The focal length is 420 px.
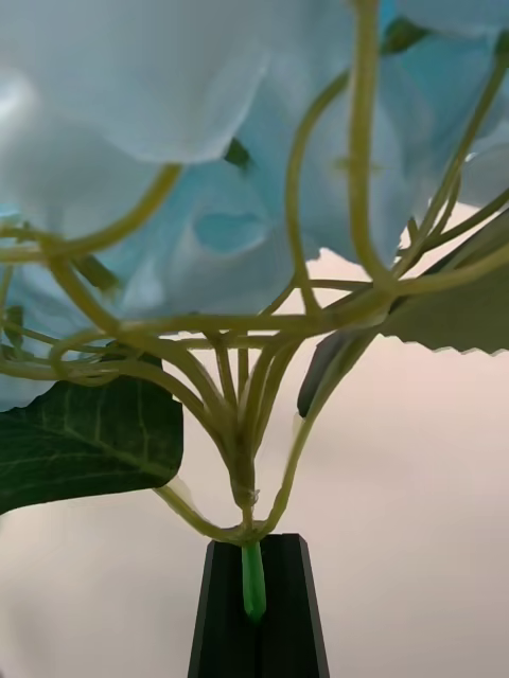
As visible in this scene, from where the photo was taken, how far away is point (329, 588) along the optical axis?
27.9cm

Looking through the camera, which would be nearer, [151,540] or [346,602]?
[346,602]

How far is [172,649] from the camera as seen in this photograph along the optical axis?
33.7 cm

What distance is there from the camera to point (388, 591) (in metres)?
0.258

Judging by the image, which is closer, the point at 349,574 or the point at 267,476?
the point at 349,574

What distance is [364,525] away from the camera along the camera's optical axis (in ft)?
0.905

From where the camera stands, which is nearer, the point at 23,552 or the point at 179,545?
the point at 179,545

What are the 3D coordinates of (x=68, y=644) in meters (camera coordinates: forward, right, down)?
(0.407, -0.179, 0.301)

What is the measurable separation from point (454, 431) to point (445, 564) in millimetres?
78

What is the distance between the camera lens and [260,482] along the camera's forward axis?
328 mm

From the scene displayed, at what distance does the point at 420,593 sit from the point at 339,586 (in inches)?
2.04

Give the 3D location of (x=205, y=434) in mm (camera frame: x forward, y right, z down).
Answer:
(373, -39, 85)

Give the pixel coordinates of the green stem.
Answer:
(252, 580)

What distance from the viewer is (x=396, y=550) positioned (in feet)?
0.857

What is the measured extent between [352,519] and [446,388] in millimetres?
108

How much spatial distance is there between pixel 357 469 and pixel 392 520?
0.125 ft

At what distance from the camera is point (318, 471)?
304mm

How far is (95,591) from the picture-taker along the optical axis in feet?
1.324
